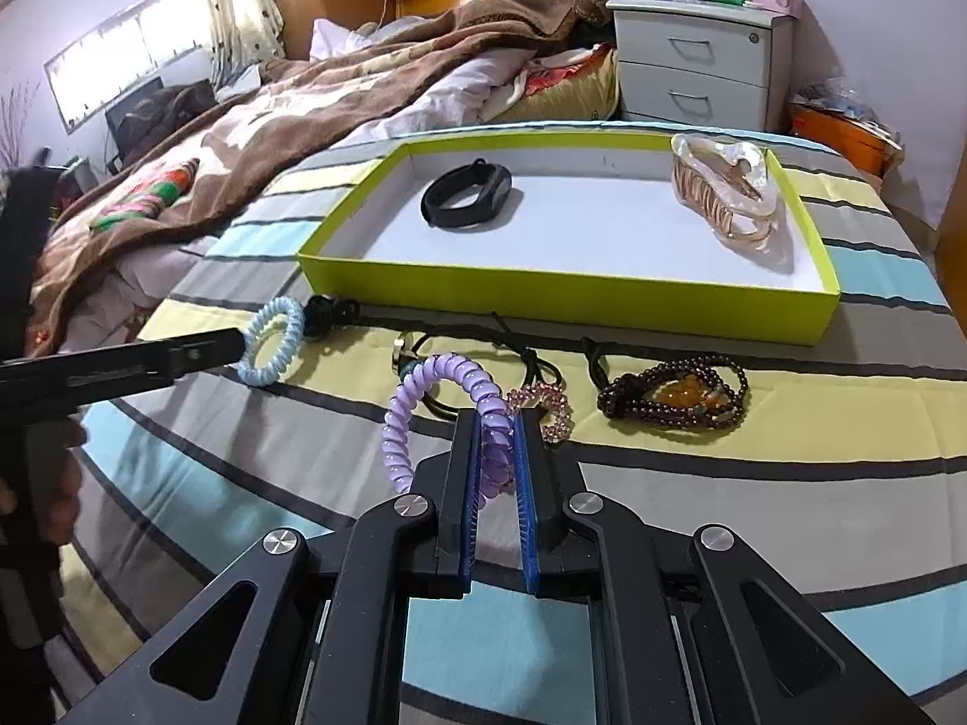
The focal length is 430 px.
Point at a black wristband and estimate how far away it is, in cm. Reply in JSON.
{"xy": [493, 178], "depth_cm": 26.8}
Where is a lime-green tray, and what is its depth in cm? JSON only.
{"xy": [673, 305], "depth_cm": 16.7}
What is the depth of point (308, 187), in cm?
37.9
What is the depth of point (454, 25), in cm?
109.3
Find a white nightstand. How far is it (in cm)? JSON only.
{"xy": [692, 63], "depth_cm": 76.0}
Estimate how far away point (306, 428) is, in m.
0.18
